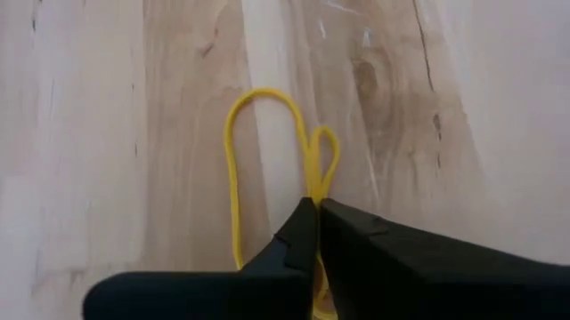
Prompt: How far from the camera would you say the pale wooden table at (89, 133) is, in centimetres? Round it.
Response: Depth: 10cm.

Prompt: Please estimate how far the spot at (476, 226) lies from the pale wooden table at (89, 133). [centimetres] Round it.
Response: I'd say 13cm.

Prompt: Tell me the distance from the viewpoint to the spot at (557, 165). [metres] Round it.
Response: About 0.10m.

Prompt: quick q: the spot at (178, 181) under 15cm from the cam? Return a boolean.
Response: true

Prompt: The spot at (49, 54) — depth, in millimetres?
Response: Maybe 101mm.

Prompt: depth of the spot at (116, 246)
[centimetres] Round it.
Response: The camera is 9cm from the spot at (116, 246).

